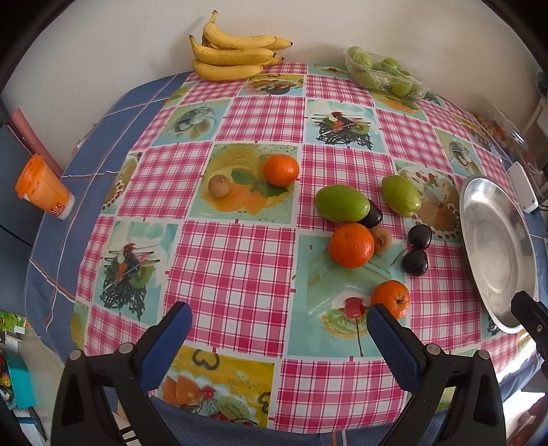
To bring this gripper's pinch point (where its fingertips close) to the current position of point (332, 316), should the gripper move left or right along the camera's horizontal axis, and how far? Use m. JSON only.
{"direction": "right", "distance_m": 0.048}

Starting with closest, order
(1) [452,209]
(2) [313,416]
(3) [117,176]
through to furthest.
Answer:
(2) [313,416] → (1) [452,209] → (3) [117,176]

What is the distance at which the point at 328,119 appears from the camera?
0.886 feet

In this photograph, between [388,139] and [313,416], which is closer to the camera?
[313,416]

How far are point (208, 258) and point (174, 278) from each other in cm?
4.1

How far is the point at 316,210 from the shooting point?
0.21m

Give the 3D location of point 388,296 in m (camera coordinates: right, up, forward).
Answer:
(0.091, -0.045, 0.151)

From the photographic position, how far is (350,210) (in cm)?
17.1

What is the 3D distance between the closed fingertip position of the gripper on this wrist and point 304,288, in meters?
0.06

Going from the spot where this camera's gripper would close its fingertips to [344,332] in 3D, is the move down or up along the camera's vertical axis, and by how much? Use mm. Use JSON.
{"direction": "down", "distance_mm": 45}

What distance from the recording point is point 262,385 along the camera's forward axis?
0.495 ft

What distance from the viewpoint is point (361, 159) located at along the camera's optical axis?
0.24 meters

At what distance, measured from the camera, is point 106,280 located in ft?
0.63

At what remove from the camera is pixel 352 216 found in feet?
0.56

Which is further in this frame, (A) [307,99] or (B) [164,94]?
(B) [164,94]

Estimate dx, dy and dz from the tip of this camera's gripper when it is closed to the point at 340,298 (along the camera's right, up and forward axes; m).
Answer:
(0.057, -0.016, 0.048)

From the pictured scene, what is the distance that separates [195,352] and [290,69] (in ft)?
1.72

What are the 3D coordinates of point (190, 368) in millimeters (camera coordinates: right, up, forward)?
(-80, -117, 157)

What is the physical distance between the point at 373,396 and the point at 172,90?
63.0 cm

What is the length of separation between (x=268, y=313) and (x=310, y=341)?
45 mm

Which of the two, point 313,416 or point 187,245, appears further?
point 187,245

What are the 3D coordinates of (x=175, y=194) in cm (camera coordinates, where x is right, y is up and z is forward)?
(-12.5, 5.8, 23.1)

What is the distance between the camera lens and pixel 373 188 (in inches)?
8.74

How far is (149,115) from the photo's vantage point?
31.5 cm

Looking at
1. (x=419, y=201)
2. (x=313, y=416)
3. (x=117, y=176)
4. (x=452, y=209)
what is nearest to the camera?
(x=313, y=416)

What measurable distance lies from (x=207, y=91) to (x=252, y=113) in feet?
0.50
